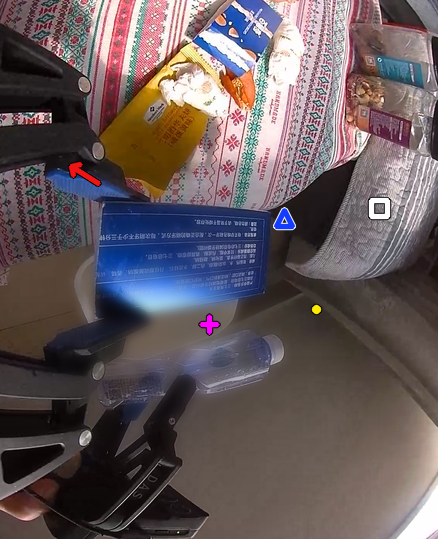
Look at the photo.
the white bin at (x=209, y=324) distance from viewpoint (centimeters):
42
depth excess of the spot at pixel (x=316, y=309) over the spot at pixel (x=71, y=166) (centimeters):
79
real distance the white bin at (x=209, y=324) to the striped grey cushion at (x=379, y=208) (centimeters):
37
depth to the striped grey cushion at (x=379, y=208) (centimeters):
34
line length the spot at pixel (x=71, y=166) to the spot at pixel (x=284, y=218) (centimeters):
56
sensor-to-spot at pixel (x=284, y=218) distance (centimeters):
57
